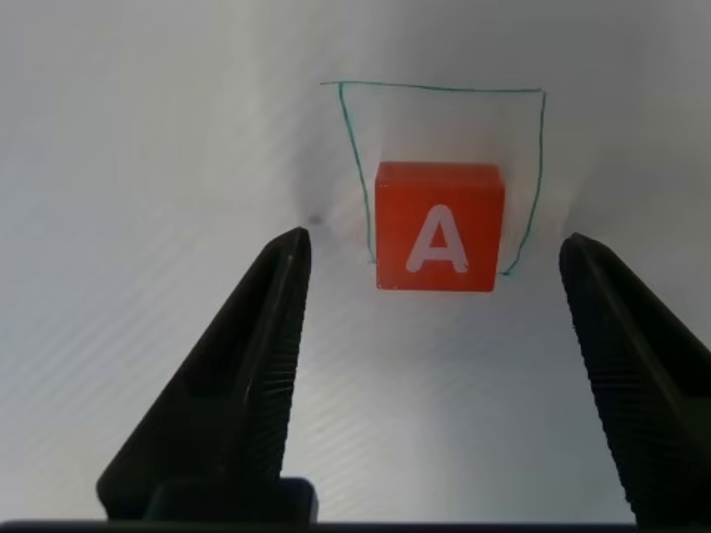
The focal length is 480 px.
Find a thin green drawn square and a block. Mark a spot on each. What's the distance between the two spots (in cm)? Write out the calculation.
Thin green drawn square: at (440, 92), depth ~ 11.2 cm
Block: at (439, 227), depth ~ 11.3 cm
Difference across the image ~ 3.2 cm
Depth difference = 11.3 - 11.2 = 0.1 cm
Total distance = sqrt(difference across the image**2 + depth difference**2) = sqrt(3.2**2 + 0.1**2) = 3.2 cm
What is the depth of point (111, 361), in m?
0.157
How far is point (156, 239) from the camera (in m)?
0.134
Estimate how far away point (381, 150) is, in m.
0.120
